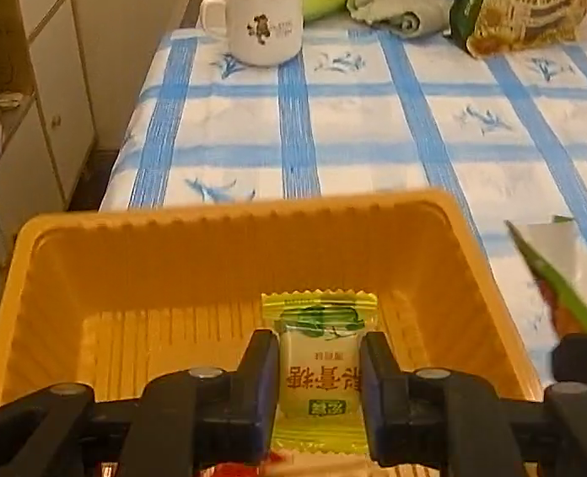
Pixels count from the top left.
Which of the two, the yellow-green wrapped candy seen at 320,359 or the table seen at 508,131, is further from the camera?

the table

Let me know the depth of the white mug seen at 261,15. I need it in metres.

0.597 metres

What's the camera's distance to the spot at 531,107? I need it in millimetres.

598 millimetres

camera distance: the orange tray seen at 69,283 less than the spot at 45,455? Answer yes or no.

no

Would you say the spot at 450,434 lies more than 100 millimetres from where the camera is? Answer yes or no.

no

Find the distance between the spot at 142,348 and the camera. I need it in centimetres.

38.4 centimetres

